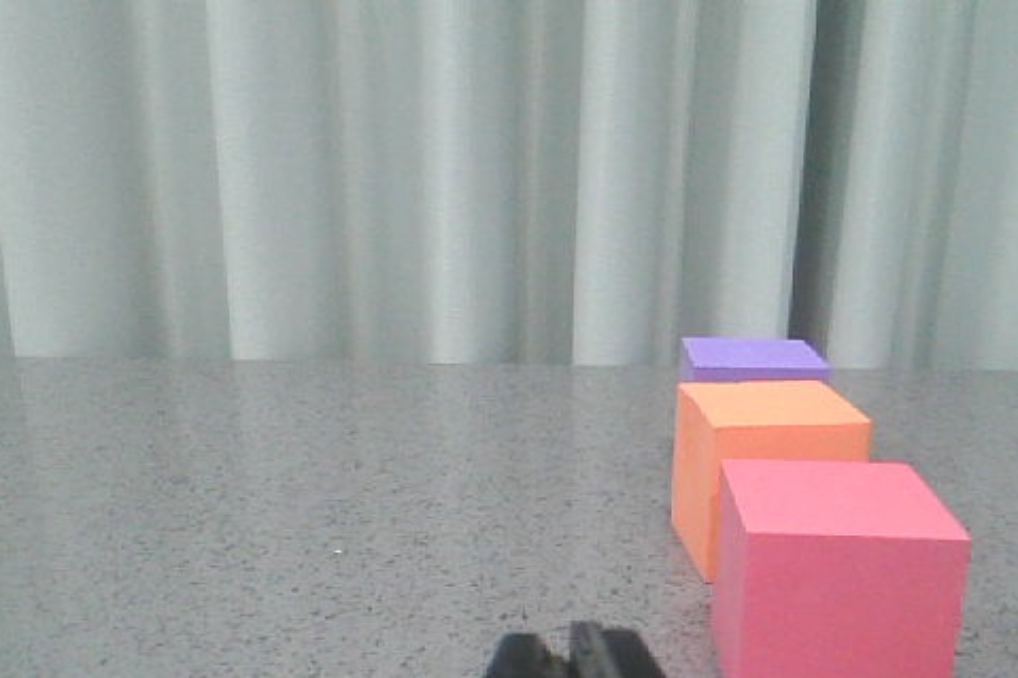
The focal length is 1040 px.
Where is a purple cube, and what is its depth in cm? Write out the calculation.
Location: (713, 360)
Edges: (681, 359), (821, 359)
Apparent size = 821 - 681 = 140 px
True size ≈ 6.4 cm
Depth = focal length · true size / apparent size = 1040 · 6.4 / 140 = 47.5 cm
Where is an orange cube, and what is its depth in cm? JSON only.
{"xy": [783, 419], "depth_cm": 37.9}
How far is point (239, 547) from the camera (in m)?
0.413
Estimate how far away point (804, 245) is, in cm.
69.2
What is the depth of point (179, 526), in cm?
43.2
